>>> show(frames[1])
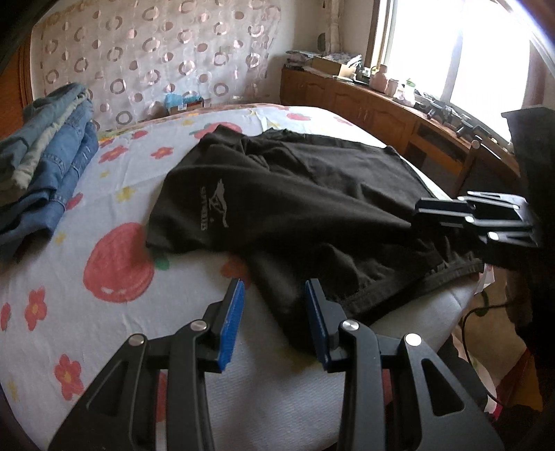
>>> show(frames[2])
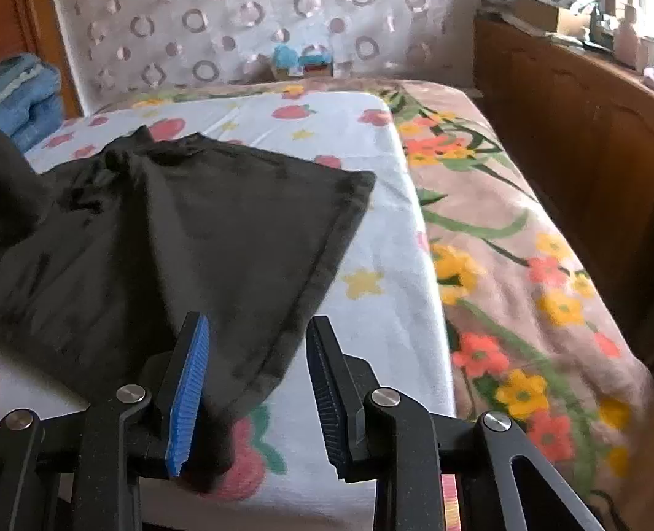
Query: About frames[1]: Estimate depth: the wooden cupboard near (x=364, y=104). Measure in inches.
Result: 47.2 in.
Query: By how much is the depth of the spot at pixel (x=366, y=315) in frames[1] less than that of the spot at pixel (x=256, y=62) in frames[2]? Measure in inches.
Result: 70.1 in.
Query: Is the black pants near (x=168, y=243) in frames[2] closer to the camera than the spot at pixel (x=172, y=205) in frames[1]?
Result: No.
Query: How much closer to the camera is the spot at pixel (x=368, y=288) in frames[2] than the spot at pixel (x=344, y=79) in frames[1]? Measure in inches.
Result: 43.4 in.
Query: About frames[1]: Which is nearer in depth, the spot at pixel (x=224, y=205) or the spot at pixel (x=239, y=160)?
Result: The spot at pixel (x=224, y=205).
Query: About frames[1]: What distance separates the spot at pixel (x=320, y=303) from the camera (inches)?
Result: 3.6 in.
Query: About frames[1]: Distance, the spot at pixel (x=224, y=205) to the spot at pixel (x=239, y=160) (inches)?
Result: 2.2 in.
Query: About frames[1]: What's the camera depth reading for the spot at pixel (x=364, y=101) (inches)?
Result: 46.9 in.
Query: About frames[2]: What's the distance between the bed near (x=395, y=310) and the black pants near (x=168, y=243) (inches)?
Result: 5.6 in.
